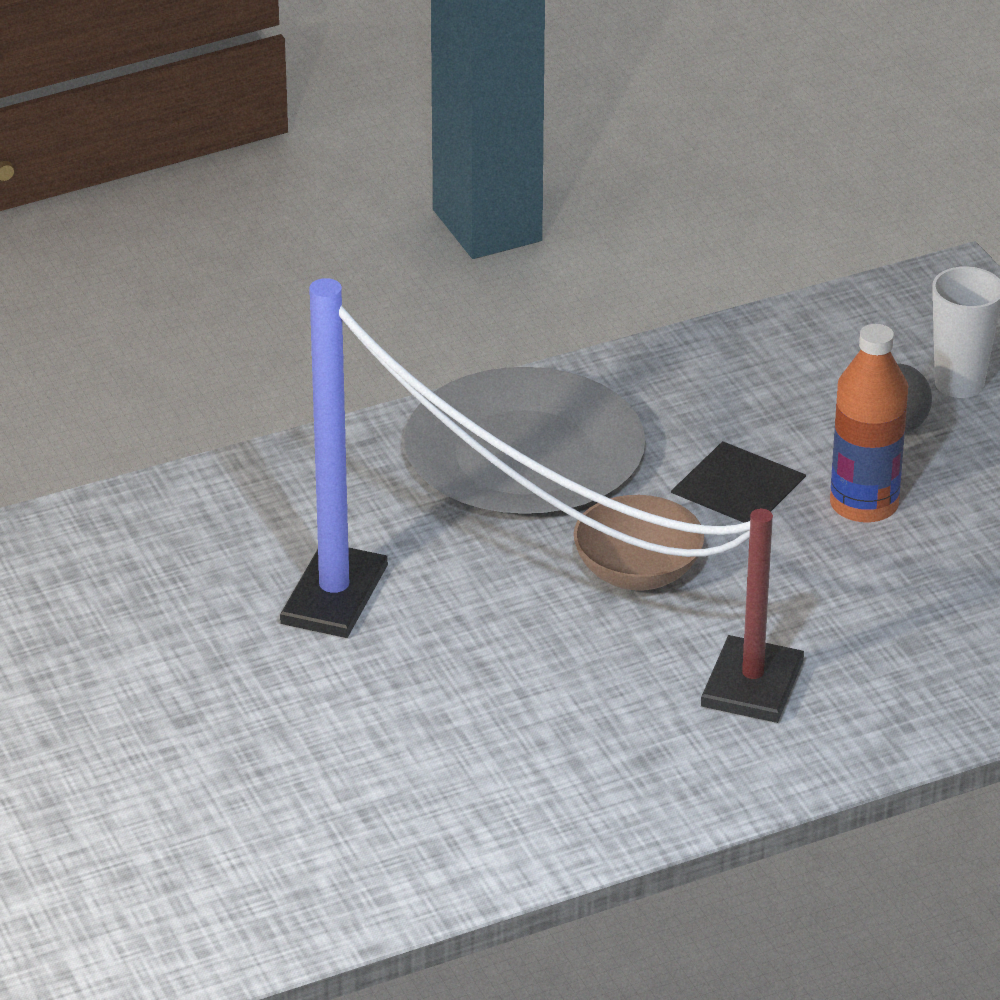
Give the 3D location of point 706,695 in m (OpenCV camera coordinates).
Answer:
(0.178, 0.169, 3.484)

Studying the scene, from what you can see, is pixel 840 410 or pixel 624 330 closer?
pixel 840 410

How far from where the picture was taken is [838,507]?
12.141 ft

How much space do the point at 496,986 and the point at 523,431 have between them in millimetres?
829

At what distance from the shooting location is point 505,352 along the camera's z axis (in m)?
5.285

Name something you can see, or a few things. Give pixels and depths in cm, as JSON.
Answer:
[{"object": "bottle", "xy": [869, 431], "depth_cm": 363.0}, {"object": "cup", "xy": [964, 328], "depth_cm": 378.4}]

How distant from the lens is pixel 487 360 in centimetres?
527.1

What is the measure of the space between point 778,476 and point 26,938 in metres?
0.883

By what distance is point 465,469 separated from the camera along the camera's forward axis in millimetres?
3749

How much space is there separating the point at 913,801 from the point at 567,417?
0.584m

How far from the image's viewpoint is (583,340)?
17.410 ft

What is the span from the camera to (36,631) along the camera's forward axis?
3571 mm

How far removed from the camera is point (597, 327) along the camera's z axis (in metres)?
5.329

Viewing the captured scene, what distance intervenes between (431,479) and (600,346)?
283mm

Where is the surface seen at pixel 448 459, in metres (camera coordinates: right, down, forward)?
(-0.048, -0.038, 3.756)

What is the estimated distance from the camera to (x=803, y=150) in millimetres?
5662

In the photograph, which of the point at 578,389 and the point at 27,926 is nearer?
the point at 27,926

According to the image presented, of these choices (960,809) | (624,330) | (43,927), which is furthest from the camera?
(624,330)
